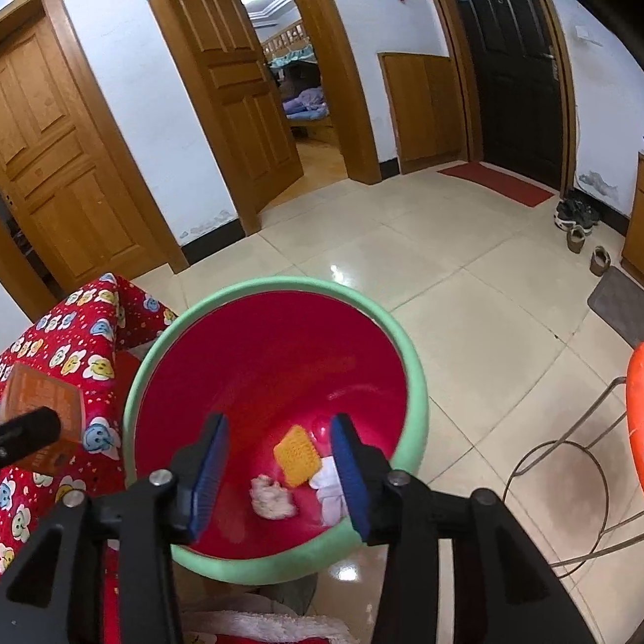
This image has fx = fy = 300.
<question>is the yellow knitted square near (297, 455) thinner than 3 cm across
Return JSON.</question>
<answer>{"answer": false}</answer>
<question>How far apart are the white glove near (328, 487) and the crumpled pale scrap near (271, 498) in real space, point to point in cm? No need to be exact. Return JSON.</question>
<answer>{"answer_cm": 7}</answer>
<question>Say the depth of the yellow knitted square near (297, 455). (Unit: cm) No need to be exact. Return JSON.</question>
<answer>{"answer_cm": 37}</answer>
